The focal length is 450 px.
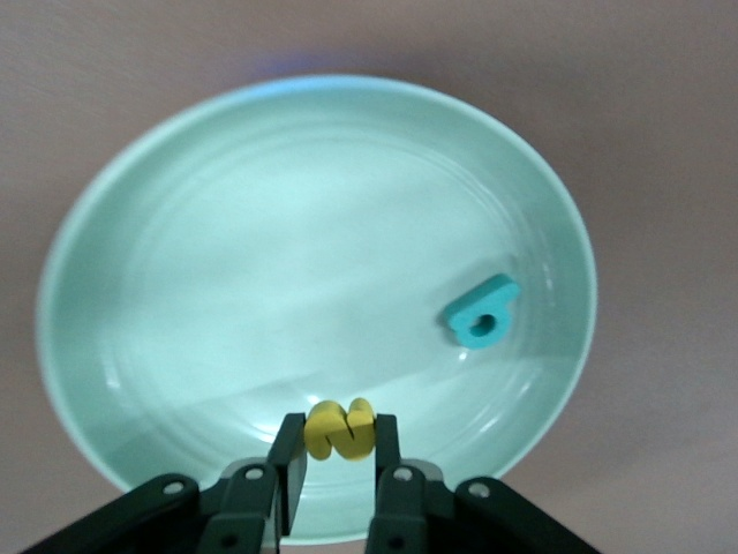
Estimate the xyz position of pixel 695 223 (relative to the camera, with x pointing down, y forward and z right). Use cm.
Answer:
(-2.4, 19.2, 14.1)

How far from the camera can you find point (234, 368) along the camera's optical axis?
0.18 meters

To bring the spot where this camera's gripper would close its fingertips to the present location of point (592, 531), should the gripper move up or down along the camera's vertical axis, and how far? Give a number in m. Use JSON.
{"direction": "down", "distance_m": 0.103}

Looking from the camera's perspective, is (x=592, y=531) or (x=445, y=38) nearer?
(x=445, y=38)

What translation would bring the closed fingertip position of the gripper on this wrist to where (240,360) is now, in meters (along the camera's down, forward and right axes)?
(-0.026, 0.018, -0.043)

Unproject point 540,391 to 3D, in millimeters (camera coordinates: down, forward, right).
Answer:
(49, 193, 73)

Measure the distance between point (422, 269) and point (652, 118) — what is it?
0.10m

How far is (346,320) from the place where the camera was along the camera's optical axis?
0.18m

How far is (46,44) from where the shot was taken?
12.7cm

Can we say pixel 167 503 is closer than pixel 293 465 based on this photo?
Yes

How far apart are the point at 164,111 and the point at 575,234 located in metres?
0.14

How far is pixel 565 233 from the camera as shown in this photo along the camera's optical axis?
157 millimetres

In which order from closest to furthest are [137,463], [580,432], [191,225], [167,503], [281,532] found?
[167,503], [281,532], [191,225], [137,463], [580,432]

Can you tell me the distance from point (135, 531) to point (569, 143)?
0.18 meters

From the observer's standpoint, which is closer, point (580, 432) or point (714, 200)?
point (714, 200)

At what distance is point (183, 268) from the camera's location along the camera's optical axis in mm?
160

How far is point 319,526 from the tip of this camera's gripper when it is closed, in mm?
73

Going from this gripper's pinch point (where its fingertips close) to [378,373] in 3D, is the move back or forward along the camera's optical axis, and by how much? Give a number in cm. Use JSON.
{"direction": "forward", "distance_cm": 3.2}

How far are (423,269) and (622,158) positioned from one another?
8.9cm

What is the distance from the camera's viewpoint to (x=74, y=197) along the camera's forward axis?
146 millimetres

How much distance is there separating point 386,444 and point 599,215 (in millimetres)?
127

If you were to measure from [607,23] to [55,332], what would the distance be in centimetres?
20.9

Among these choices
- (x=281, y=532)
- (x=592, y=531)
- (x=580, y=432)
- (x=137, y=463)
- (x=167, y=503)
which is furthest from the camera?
(x=592, y=531)

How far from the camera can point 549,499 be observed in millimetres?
261

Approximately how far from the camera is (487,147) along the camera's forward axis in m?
0.14

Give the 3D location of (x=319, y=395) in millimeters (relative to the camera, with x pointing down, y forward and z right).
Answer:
(51, 196, -23)

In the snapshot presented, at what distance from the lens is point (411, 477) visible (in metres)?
0.12
